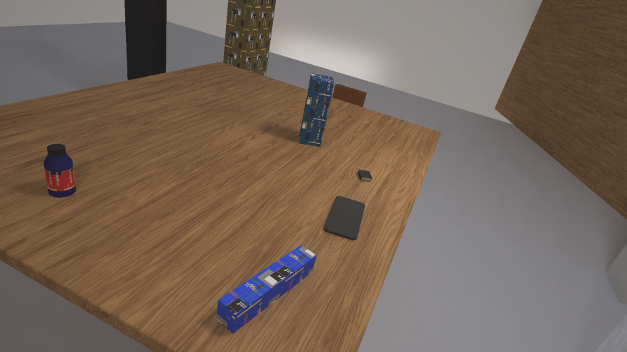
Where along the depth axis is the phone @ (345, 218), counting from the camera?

roughly 89.0 cm

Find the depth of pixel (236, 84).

roughly 164.8 cm

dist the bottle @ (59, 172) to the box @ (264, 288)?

roughly 48.1 cm

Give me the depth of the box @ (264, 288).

roughly 60.4 cm

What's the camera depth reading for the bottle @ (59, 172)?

roughly 74.2 cm

